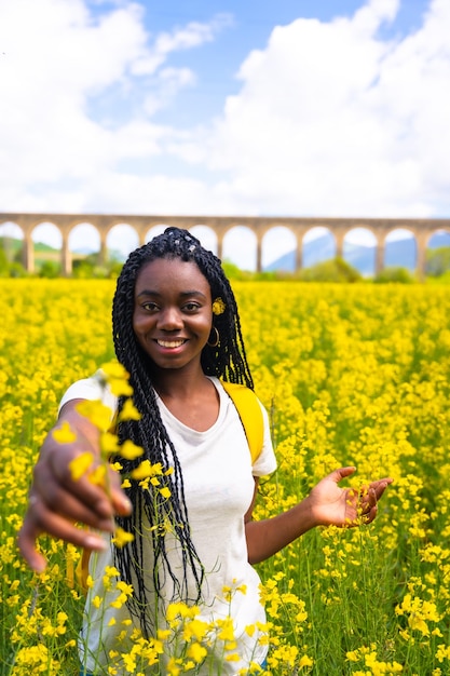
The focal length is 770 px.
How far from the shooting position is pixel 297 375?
4461mm

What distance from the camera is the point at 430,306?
40.5ft

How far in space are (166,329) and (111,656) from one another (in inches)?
26.2

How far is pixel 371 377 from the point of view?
426cm

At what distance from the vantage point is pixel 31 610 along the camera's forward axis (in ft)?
4.60

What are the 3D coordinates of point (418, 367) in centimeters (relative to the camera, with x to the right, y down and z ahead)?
(165, 25, 656)

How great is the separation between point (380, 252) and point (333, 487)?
4650 centimetres

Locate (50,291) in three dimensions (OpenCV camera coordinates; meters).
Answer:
(-3.25, -0.87, 14.25)

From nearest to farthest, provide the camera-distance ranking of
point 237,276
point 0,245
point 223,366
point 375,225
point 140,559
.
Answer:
point 140,559 → point 223,366 → point 237,276 → point 0,245 → point 375,225

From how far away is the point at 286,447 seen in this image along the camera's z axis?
221cm

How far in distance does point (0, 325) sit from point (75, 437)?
25.3ft

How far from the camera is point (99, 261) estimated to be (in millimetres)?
48000

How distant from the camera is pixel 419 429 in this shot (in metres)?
4.12

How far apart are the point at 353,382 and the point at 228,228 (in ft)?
139

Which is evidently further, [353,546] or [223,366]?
[353,546]

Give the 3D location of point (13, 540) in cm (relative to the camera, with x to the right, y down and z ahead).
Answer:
(-74, 71, 270)

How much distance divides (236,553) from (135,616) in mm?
258

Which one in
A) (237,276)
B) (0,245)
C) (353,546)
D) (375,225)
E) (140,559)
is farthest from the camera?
(375,225)

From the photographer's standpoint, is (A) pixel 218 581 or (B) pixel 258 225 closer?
(A) pixel 218 581

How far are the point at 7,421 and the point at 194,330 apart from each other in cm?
231

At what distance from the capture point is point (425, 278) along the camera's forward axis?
4066 cm

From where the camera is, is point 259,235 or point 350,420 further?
point 259,235

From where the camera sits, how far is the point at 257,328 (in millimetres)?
7160
